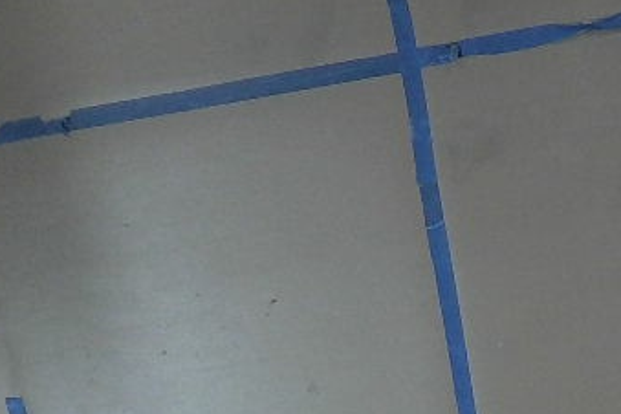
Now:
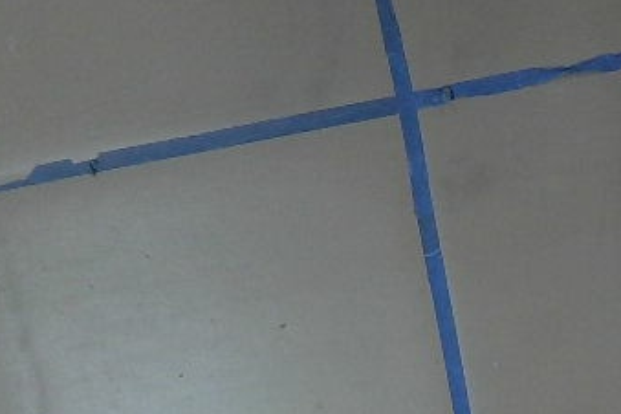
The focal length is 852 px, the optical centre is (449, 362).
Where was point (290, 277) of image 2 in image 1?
[281, 249]
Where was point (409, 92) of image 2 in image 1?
[413, 48]
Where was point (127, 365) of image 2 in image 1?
[106, 341]
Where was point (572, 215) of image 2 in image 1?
[587, 187]
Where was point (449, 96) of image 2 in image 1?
[457, 53]
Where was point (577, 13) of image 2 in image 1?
out of view
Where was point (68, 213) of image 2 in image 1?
[39, 176]
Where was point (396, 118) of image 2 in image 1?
[398, 76]
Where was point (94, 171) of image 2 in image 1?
[66, 130]
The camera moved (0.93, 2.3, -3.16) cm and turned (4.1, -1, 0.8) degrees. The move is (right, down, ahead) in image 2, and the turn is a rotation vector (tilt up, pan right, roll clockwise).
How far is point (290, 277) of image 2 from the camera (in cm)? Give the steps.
Match in image 1: (281, 249)
Lens distortion: small
Without the rotation = (281, 249) rotated by (-4.1, 1, -0.8) degrees = (296, 313)
Shift in y = 313 − 277 = 36 px
Pixels from centre = 313 − 362 = -49 px
Depth = (focal length × move down − pixels from centre × move ahead) / shift = (852 × 2.3 − (-49) × (-3.16)) / 36 = (1959.6 − 154.84) / 36 = 1804.76 / 36 = 50.1 cm
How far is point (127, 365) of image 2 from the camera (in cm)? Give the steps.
Match in image 1: (106, 341)
Lens distortion: small
Without the rotation = (106, 341) rotated by (-4.1, 1, -0.8) degrees = (123, 407)
Shift in y = 407 − 365 = 42 px
Pixels from centre = 407 − 362 = 45 px
Depth = (focal length × move down − pixels from centre × move ahead) / shift = (852 × 2.3 − 45 × (-3.16)) / 42 = (1959.6 − (-142.2)) / 42 = 2101.8 / 42 = 50.0 cm
